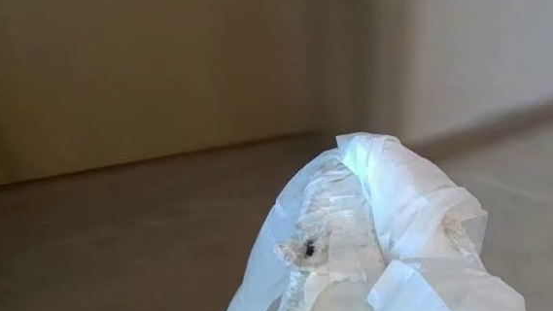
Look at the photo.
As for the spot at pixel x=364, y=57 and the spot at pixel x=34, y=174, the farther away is the spot at pixel x=34, y=174.
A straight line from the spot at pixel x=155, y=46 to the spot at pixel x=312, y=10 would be 0.29 m long.
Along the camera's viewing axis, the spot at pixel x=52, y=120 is 1.27 m out.
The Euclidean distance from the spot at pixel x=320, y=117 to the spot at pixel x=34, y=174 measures 0.60 m.
